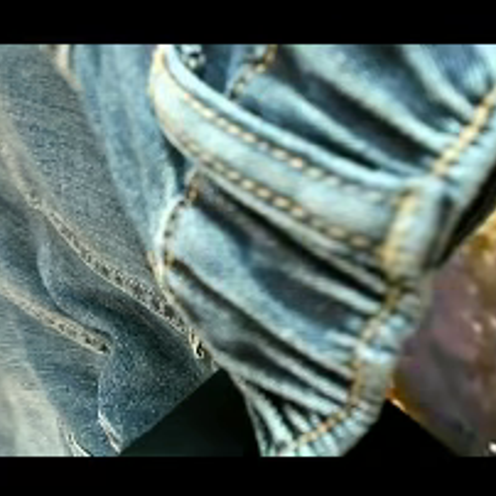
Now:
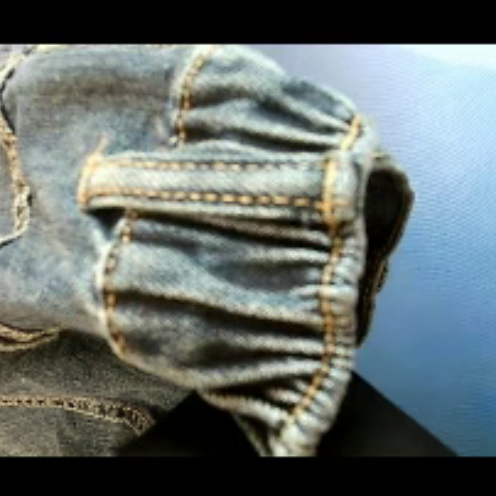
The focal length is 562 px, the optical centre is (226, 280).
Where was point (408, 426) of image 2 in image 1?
on the gripper
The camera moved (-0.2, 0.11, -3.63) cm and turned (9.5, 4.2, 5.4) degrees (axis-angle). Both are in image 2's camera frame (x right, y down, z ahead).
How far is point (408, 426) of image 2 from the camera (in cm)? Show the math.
Same point in image 1: it moves with the camera, so can't triangulate
Depth ~ 10.8 cm
